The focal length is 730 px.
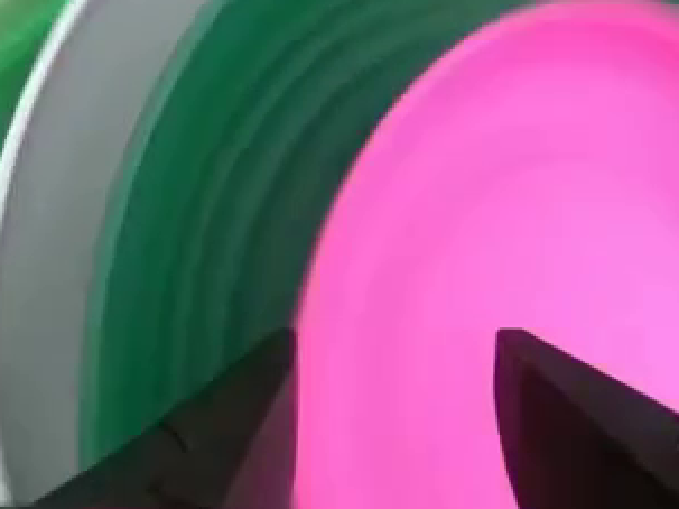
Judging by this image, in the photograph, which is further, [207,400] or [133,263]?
[133,263]

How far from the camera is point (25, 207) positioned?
138 mm

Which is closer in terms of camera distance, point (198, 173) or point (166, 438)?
point (166, 438)

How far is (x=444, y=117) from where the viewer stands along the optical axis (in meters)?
0.180

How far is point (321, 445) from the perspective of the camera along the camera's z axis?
0.155 metres

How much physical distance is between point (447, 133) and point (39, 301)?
0.332ft

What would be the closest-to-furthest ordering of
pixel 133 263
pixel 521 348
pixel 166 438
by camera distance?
pixel 166 438, pixel 521 348, pixel 133 263

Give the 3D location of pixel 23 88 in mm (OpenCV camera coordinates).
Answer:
(-67, -35, 151)

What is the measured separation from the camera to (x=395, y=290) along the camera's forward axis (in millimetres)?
169

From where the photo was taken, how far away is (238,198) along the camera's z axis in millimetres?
156

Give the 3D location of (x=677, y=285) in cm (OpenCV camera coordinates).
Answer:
(9.5, 0.9, 20.6)

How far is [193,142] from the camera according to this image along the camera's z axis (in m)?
0.153

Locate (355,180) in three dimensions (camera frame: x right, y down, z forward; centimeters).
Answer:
(0.4, -1.7, 16.8)

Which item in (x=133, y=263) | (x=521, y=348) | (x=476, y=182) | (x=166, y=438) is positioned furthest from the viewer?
(x=476, y=182)

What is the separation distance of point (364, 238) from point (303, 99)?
0.035 meters

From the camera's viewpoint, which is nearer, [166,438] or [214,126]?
[166,438]

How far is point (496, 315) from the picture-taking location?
0.179m

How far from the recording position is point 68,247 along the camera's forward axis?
14.0 centimetres

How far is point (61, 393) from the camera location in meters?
0.137

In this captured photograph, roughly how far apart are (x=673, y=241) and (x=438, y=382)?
87mm

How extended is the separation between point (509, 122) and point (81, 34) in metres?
0.105

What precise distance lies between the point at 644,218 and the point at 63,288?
152 millimetres

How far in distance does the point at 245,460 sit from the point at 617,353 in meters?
0.151
